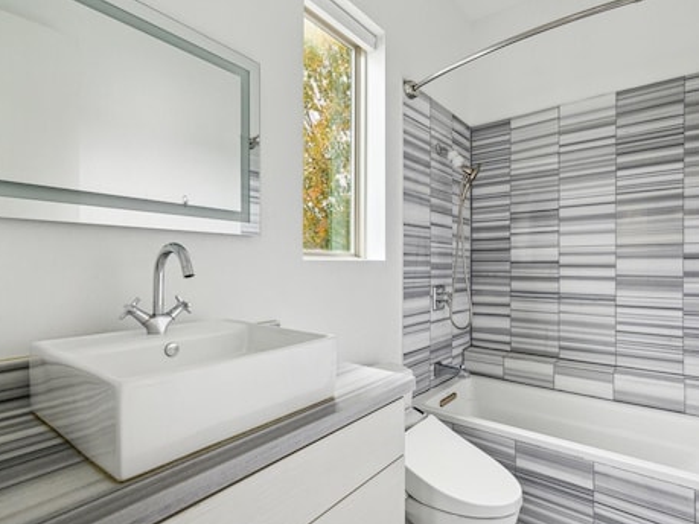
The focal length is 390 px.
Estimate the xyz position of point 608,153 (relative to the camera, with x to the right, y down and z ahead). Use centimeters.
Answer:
(143, -60, 216)

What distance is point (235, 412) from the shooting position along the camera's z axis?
0.63 metres

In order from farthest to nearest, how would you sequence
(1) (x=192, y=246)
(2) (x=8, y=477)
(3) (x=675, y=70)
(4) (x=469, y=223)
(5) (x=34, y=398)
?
(4) (x=469, y=223)
(3) (x=675, y=70)
(1) (x=192, y=246)
(5) (x=34, y=398)
(2) (x=8, y=477)

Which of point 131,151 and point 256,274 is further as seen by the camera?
point 256,274

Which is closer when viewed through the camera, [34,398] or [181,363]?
[34,398]

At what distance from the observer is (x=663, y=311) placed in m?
1.98

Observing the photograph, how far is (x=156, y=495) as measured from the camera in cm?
47

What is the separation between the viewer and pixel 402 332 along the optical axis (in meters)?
1.90

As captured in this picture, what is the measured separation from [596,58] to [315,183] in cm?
182

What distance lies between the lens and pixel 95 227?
888mm

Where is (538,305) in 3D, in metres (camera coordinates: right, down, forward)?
(1.16, 0.27, 2.37)

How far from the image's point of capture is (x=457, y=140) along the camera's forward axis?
2.50 metres

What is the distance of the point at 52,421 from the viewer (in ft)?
2.15

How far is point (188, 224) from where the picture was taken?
1043 millimetres

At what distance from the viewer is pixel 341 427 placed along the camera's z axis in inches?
30.4

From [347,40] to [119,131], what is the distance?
1210mm

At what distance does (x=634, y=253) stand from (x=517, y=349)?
842 mm

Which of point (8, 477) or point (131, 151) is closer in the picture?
point (8, 477)

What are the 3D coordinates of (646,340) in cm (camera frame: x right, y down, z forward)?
(156, 41, 202)

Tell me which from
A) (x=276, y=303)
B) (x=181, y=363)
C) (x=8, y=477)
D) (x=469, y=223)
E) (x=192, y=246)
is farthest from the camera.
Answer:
(x=469, y=223)

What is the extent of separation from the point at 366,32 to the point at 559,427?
2.28 metres

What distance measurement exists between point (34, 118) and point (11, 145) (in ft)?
0.23

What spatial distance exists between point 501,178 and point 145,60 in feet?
7.07
